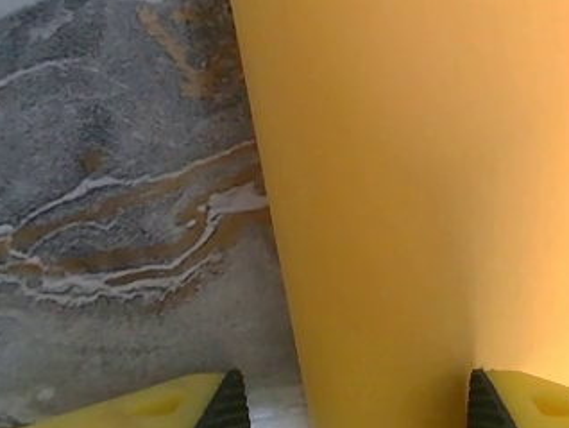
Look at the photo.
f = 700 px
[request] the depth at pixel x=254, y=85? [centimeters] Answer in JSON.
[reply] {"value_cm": 8.3}
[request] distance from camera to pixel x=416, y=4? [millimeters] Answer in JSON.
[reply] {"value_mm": 84}
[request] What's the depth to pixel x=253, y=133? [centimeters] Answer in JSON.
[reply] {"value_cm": 8.7}
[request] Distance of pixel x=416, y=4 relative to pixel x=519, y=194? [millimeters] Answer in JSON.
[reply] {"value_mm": 34}
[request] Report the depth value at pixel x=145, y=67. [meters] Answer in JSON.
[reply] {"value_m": 0.080}
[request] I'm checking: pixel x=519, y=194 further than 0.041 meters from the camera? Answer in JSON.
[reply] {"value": true}
